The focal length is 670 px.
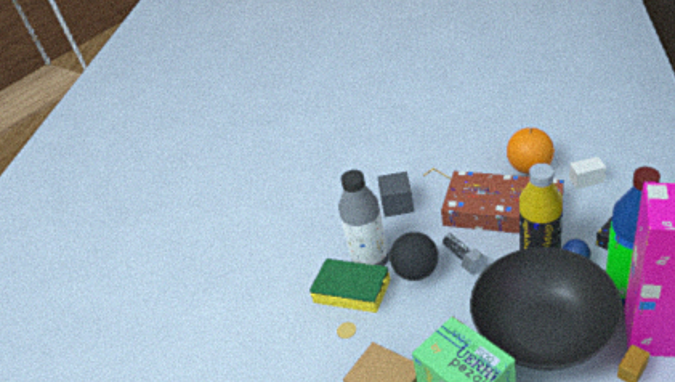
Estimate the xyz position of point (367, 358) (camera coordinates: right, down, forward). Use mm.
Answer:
(36, 199, 802)

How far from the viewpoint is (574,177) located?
38.60 inches

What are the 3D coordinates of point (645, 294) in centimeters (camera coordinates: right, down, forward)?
(33.2, 11.4, 68.3)

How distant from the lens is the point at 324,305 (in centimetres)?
91.5

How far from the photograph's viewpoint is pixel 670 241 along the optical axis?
0.62 metres

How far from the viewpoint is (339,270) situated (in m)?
0.92

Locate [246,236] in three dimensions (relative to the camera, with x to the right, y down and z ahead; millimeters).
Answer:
(-133, 69, 1047)

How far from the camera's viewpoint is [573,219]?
0.94 m

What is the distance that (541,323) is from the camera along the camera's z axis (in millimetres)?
814

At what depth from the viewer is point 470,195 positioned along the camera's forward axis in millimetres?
972

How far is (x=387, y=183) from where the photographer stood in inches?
39.65

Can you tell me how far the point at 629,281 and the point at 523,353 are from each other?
15.7 centimetres

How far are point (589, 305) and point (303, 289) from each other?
0.39 m

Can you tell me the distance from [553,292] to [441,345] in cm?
21.3

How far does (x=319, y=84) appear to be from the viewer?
1.34 meters
